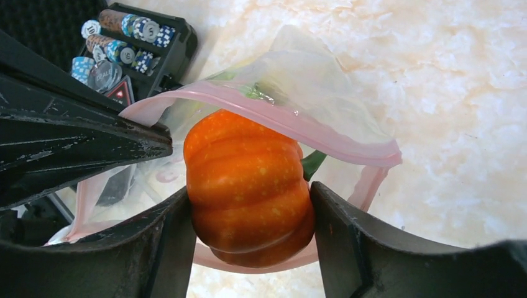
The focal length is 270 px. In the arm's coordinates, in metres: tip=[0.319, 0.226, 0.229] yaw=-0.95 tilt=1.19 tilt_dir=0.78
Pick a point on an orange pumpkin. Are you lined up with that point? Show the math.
Orange pumpkin: at (247, 186)
Where the gripper would land if lowered straight down: (256, 187)
Error right in the image ≈ 0.014 m (measured parallel to the ground, though from here the point appears left of the landing spot)
Error up in the image ≈ -0.006 m
Image right, in the arm's axes = (cos(yaw), sin(yaw)) = (cos(-0.95), sin(-0.95)) = (0.582, -0.813)
Image up, in the arm's axes = (-sin(yaw), cos(yaw)) = (0.813, 0.582)
Move = error right × image right + error up × image up = 0.014 × (0.582, -0.813) + (-0.006) × (0.813, 0.582) = (0.003, -0.015) m
Target = tip + move = (0.319, 0.226) + (0.003, -0.015) = (0.322, 0.211) m
Distance to move = √(0.003² + (-0.015)²) = 0.015 m
Lined up (within 0.02 m)? 0.015 < 0.02, so yes
